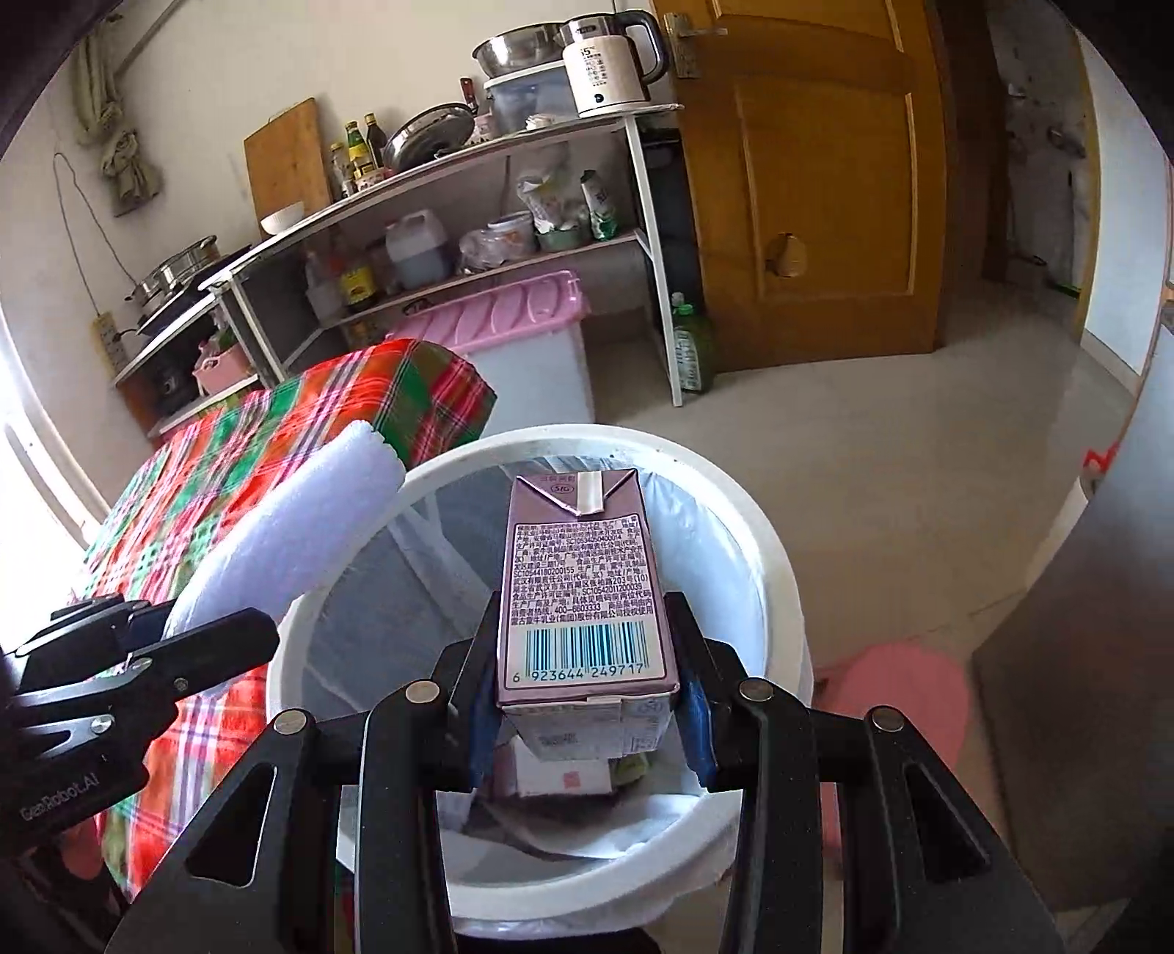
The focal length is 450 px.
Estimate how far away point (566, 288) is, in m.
1.019
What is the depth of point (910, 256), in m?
0.876
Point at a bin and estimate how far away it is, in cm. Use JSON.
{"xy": [764, 555], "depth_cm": 16.5}
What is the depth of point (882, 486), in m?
0.800
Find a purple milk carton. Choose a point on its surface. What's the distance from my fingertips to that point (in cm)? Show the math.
Where the fingertips would meet: pixel (587, 619), depth ≈ 12.9 cm
Purple milk carton: pixel (579, 580), depth ≈ 10.3 cm
Forward = object depth - fingertip depth = 10.3 - 12.9 = -2.6 cm
Right of the fingertips ≈ -0.2 cm
Down from the fingertips ≈ -1.7 cm
Total distance = √(forward² + right² + down²) = √((-2.6)² + (-0.2)² + (-1.7)²) = 3.1 cm
